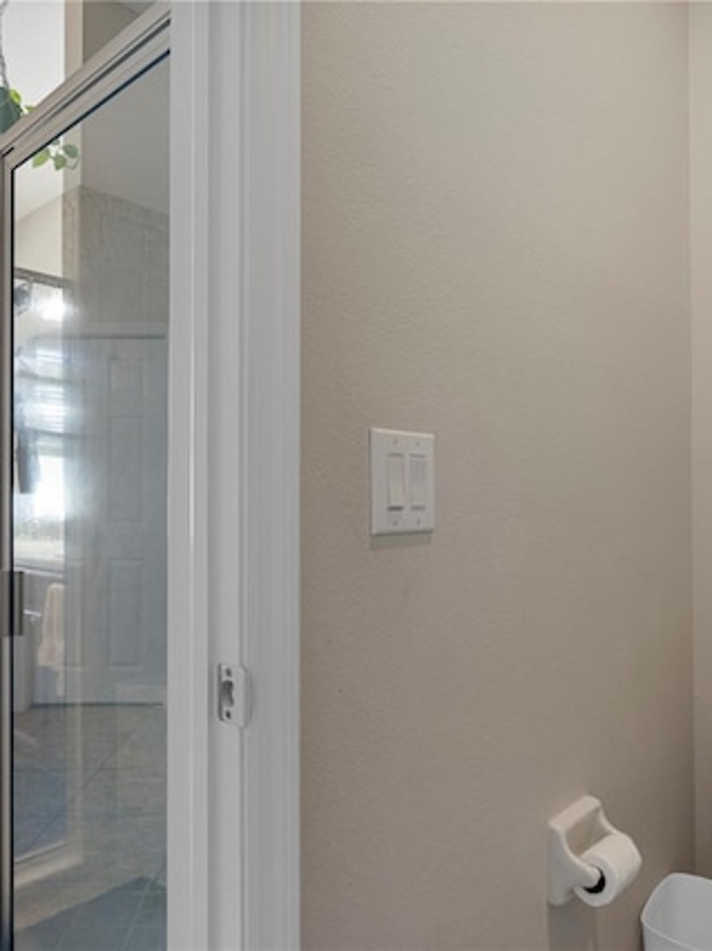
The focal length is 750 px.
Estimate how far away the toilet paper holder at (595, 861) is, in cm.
116.5
